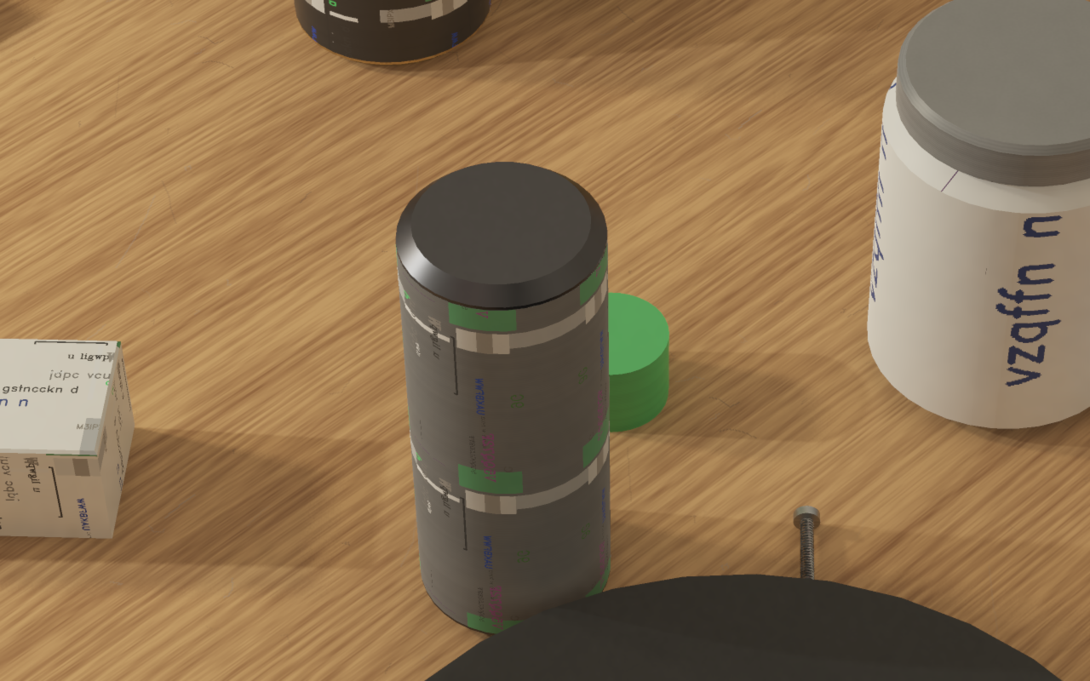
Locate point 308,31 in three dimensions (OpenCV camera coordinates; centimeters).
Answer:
(-7.8, -10.2, 102.9)

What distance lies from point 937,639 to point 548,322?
0.15m

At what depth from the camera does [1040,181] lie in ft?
2.73

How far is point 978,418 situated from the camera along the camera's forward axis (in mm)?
896

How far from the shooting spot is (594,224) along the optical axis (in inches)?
30.52

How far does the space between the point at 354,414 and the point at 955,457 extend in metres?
0.18

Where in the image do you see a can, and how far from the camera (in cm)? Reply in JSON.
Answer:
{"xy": [507, 390], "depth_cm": 78.0}

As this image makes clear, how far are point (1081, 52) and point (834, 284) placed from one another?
12.8cm

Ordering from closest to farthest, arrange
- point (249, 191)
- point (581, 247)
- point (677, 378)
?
point (581, 247)
point (677, 378)
point (249, 191)

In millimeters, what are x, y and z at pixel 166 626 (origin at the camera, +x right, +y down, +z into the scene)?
(-104, 79, 859)

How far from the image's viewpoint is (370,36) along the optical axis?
1013 millimetres

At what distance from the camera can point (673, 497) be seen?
889 mm

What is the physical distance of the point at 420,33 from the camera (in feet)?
3.33

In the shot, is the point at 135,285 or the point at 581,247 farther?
the point at 135,285

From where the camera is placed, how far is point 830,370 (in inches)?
36.35

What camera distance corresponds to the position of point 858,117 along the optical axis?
1003mm

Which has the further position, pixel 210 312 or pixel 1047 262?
pixel 210 312
